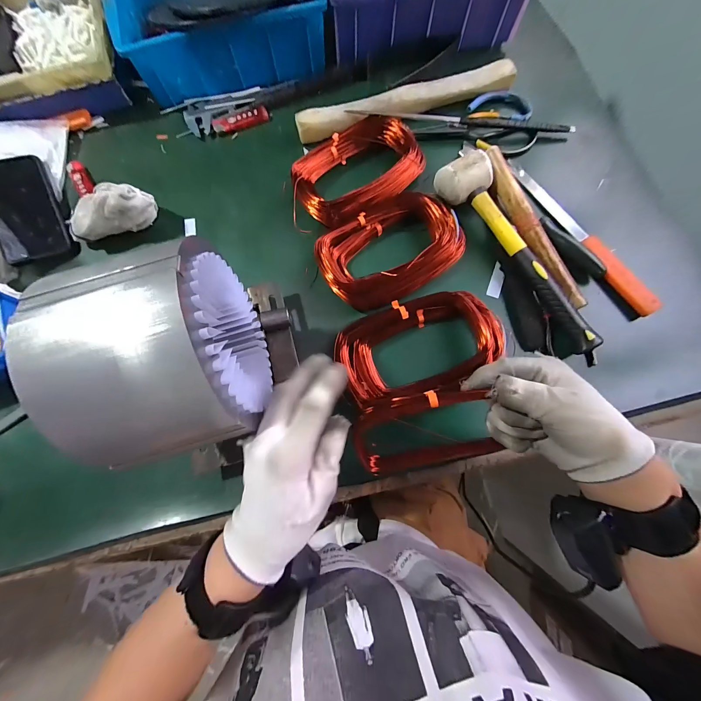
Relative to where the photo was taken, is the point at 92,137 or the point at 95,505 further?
the point at 92,137

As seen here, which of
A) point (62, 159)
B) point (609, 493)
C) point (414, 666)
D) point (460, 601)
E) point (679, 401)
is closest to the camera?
point (414, 666)

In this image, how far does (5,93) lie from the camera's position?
429mm

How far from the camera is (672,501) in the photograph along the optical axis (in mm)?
210

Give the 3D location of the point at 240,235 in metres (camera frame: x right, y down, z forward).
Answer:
(-0.157, -0.164, 0.421)

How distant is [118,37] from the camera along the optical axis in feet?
1.302

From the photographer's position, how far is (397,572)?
273mm

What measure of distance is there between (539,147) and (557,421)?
457 millimetres

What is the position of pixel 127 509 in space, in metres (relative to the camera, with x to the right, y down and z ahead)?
(-0.261, 0.186, 0.344)

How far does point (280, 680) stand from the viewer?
0.179m

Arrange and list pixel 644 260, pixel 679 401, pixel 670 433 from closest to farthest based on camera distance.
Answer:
pixel 679 401, pixel 644 260, pixel 670 433

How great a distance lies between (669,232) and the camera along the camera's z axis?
37.8cm

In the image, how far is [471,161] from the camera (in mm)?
365

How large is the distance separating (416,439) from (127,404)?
0.834 ft

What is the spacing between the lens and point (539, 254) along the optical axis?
370 mm

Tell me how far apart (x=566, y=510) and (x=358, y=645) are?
0.592ft

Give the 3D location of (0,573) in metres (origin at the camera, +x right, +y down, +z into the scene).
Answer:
(-0.382, 0.243, 0.322)

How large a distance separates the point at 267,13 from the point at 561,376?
0.579m

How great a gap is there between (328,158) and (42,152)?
435 mm

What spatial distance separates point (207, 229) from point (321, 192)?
0.562 ft

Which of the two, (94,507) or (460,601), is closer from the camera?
(460,601)

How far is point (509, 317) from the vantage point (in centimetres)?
36.9

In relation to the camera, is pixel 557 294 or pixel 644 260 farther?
pixel 644 260
